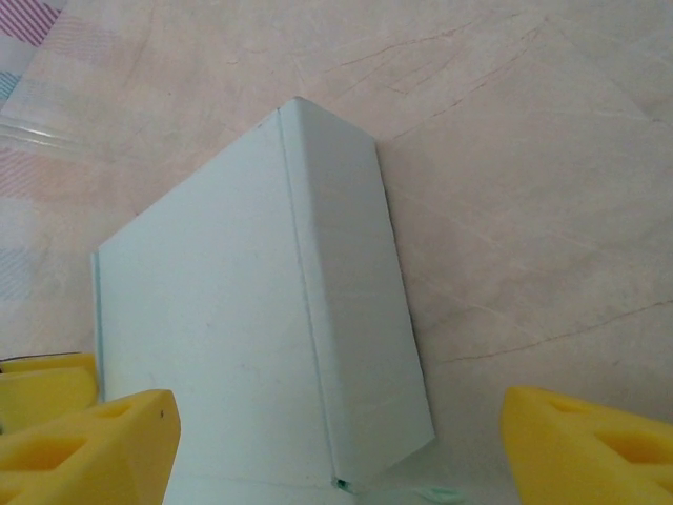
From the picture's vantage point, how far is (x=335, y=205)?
11.4cm

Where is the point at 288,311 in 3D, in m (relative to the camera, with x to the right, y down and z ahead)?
(-0.011, 0.015, 0.107)

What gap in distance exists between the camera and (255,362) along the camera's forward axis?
11.5cm

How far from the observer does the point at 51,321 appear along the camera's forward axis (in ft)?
1.259

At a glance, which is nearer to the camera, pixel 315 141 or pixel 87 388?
pixel 315 141

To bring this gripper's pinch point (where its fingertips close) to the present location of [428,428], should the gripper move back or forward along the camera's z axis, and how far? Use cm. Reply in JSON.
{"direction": "forward", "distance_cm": 3.0}

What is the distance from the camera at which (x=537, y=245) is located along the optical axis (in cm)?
11.0

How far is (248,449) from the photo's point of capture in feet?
0.380

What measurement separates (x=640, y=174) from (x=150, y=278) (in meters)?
0.161

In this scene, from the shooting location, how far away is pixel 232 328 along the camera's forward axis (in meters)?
0.123

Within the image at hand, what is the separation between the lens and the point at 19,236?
483 millimetres

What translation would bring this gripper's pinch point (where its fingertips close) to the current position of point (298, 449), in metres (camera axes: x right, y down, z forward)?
(-0.010, 0.014, 0.009)

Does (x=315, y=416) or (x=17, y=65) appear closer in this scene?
(x=315, y=416)

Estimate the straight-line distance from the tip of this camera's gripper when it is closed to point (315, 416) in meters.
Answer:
0.008

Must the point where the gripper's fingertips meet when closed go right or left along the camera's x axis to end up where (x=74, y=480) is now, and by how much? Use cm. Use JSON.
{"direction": "left", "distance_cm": 3.9}

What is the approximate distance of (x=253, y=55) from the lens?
7.84 inches

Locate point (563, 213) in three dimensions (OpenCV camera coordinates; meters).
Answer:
(0.060, -0.011, 0.106)

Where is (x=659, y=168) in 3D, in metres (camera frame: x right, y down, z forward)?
(0.075, -0.020, 0.094)

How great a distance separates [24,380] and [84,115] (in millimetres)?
271

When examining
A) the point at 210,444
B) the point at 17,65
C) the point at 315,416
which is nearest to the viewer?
the point at 315,416

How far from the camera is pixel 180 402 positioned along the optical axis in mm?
143

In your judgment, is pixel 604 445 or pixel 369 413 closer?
pixel 604 445

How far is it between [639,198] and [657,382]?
4.2 centimetres

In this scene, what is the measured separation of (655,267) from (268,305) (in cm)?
9.4

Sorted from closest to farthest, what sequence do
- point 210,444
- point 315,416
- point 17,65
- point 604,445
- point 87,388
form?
1. point 604,445
2. point 315,416
3. point 210,444
4. point 87,388
5. point 17,65

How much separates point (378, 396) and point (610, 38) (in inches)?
4.21

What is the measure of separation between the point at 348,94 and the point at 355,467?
12.7 centimetres
